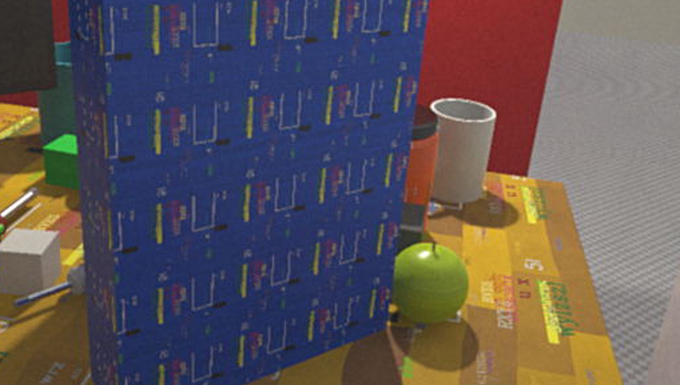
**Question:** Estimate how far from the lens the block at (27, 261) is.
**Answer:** 56.1 cm.

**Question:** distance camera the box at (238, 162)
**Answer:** 42.3 cm.

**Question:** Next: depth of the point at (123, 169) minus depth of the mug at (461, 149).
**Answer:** -37.3 cm.

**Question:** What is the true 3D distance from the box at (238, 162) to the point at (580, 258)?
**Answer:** 40.9 cm.

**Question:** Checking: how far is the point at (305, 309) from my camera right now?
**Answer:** 50.8 cm.

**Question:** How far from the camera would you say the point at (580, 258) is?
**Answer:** 69.6 cm.

